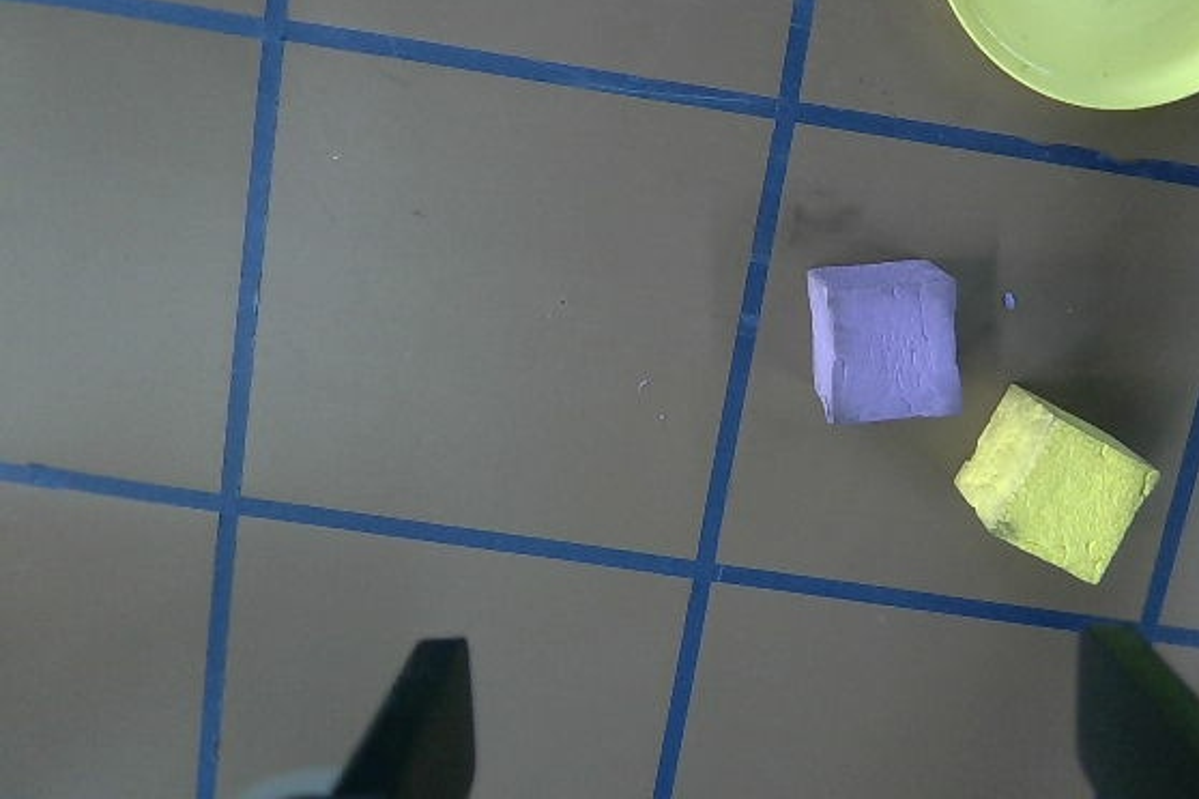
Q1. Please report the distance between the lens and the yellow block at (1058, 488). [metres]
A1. Roughly 0.446 m.

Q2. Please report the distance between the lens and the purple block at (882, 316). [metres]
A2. Roughly 0.435 m.

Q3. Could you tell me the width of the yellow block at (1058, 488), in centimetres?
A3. Roughly 7.7 cm.

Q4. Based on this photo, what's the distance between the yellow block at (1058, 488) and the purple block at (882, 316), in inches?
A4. Roughly 4.5 in.

